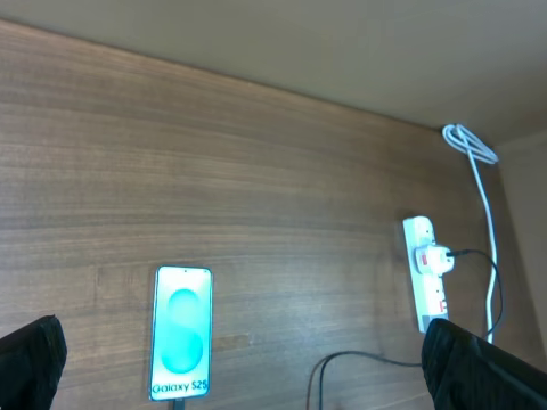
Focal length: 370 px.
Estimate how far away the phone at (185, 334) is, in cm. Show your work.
Physical size ≈ 6.7 cm
Edges: (153, 333), (209, 335)
Size in pixels = √((209 - 153)² + (335 - 333)²) = 56 px
Distance from the camera = focal length × physical size / size in pixels = 370 × 6.7 / 56 = 44.3 cm
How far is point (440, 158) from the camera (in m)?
0.807
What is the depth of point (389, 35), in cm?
50.8
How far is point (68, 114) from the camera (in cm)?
43.2
